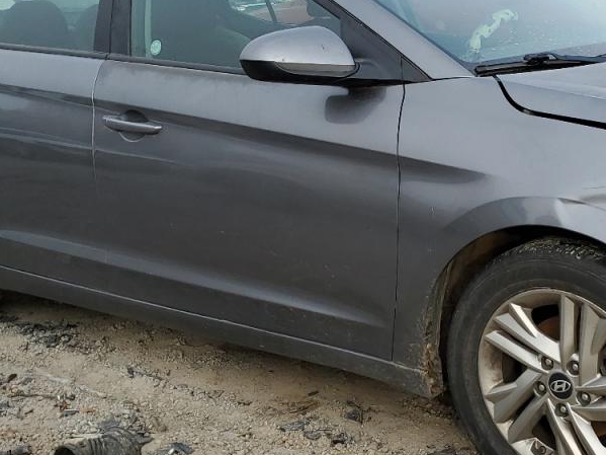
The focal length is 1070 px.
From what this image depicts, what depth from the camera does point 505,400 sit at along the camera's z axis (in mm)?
3031

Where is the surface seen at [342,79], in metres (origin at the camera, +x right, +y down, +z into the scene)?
(0.12, -0.44, 3.21)

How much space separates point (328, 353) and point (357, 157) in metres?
0.66

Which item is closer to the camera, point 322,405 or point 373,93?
point 373,93

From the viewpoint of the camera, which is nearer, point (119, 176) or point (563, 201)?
point (563, 201)

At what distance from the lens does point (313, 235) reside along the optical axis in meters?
3.38

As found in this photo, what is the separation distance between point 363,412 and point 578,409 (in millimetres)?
1089

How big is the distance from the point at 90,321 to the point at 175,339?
53 cm

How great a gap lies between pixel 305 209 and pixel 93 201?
100 cm

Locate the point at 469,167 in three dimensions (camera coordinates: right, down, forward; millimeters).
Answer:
(468, -168, 2987)

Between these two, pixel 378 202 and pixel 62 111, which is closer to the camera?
pixel 378 202

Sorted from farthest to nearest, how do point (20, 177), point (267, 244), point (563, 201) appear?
1. point (20, 177)
2. point (267, 244)
3. point (563, 201)

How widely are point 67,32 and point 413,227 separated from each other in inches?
71.1

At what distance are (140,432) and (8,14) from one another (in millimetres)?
1829

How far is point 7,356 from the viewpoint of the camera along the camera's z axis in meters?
4.65

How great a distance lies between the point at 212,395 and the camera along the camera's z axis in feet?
13.4

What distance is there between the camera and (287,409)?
3.91 metres

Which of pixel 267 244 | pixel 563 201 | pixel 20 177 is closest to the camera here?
pixel 563 201

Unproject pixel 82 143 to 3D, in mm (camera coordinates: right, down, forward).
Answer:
(-790, -305, 4006)

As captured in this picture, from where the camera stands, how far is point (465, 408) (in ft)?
10.4

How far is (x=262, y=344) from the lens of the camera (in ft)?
12.1

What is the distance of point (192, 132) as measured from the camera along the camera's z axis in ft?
12.0

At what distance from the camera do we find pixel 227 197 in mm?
3574
